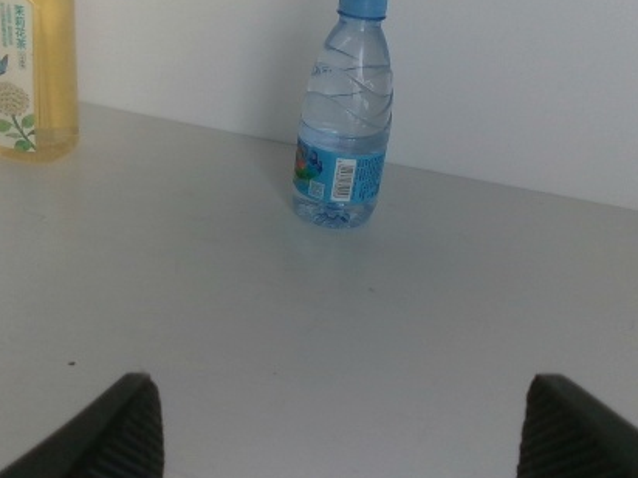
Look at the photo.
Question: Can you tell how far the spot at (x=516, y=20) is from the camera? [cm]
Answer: 56.8

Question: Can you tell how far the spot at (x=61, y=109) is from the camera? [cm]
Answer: 55.0

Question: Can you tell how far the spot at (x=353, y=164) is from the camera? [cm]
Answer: 49.3

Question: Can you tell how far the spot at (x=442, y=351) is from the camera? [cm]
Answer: 41.0

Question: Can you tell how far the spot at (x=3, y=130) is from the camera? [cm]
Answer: 53.9

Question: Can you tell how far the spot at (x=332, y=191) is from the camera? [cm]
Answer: 50.2

